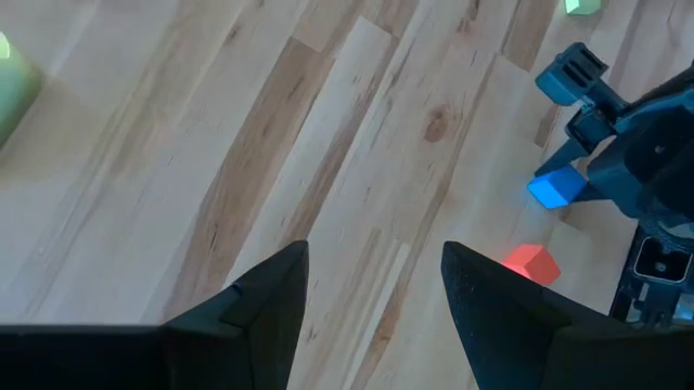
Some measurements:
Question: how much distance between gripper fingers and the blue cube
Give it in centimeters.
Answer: 26.7 centimetres

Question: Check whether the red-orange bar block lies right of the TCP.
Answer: yes

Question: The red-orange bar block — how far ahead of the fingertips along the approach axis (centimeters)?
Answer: 16.9 centimetres

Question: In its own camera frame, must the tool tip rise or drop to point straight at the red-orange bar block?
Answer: down

